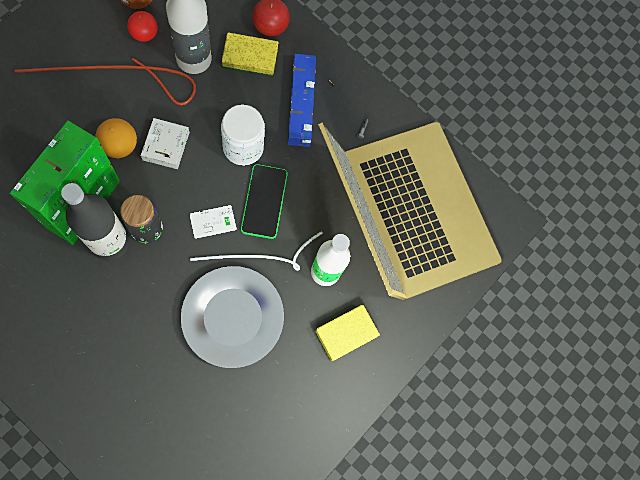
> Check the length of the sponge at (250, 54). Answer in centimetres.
11 cm
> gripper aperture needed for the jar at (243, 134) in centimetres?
8 cm
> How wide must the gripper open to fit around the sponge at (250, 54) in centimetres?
8 cm
